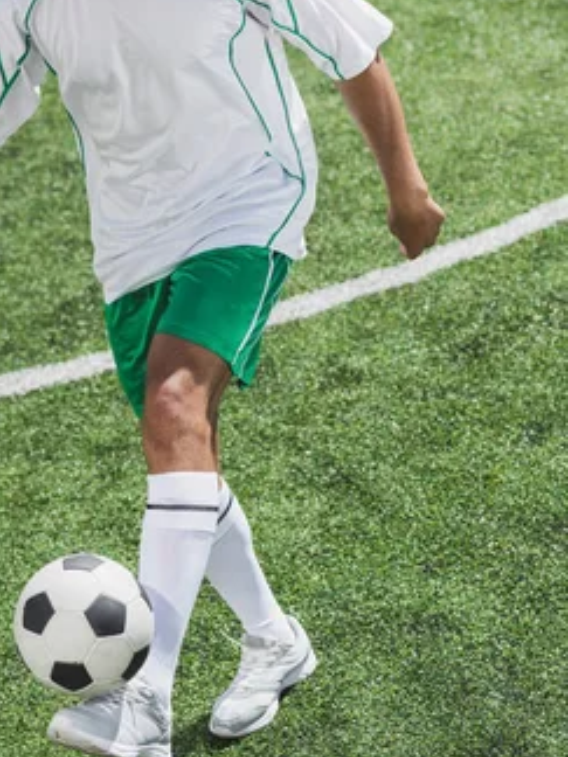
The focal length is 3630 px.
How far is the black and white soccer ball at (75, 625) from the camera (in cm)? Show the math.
Edge pixels: (85, 552), (85, 698)
Actual span: about 31.0 cm
Span in pixels = 698 - 552 = 146 px
Distance = focal length * actual span / span in pixels = 3630 * 31.0 / 146 = 770.8 cm
